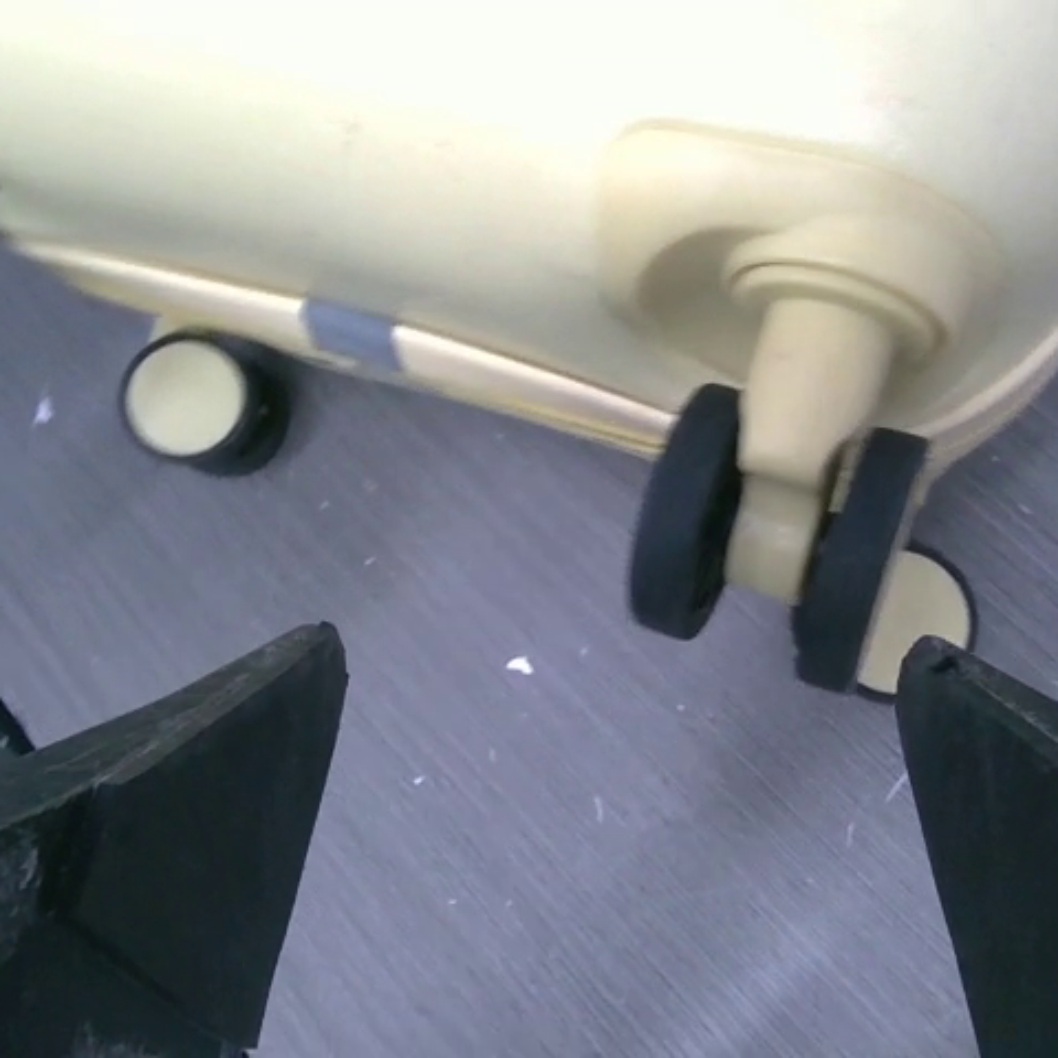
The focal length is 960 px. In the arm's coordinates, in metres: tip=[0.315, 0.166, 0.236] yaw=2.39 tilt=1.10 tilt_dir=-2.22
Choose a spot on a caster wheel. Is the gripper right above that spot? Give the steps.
Caster wheel: pixel (695, 486)
Spot straight below the gripper: (738, 712)
Offset right in the image ≈ 0.010 m (measured in the arm's xy plane; from this camera angle, the point appears left of the landing spot)
Offset up in the image ≈ 0.034 m
Image right, in the arm's axes = (cos(yaw), sin(yaw)) = (cos(2.39), sin(2.39)) = (-0.731, 0.683)
Image up, in the arm's axes = (-sin(yaw), cos(yaw)) = (-0.683, -0.731)
Move = offset right × image right + offset up × image up = 0.010 × (-0.731, 0.683) + 0.034 × (-0.683, -0.731) = (-0.031, -0.018) m
Target = tip + move = (0.315, 0.166) + (-0.031, -0.018) = (0.284, 0.148) m
Distance to move = √((-0.031)² + (-0.018)²) = 0.036 m
Lined up (within 0.02 m)? 0.036 ≥ 0.02, so no
